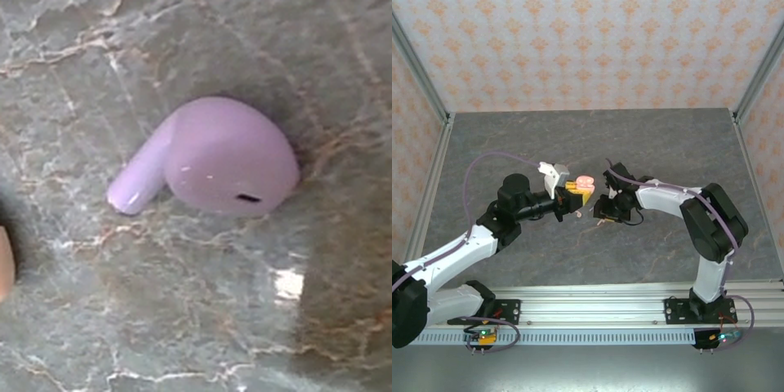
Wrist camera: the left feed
How far away does point (45, 159) sit from the point where this was shot?
A. 11.8 centimeters B. 18.2 centimeters
A. 11.8 centimeters
i need the depth for point (49, 176)
A. 11.9 centimeters B. 7.4 centimeters
A. 11.9 centimeters
Estimate the distance from the camera to point (8, 263).
A. 6.8 centimeters B. 3.6 centimeters C. 24.0 centimeters D. 12.7 centimeters
D. 12.7 centimeters
From where this photo was taken, how far away is point (213, 266)?
A. 2.5 centimeters B. 5.1 centimeters C. 10.4 centimeters
C. 10.4 centimeters
What is the true 3D distance from point (213, 266) to point (49, 176)?
A. 3.4 centimeters B. 2.1 centimeters
A. 3.4 centimeters
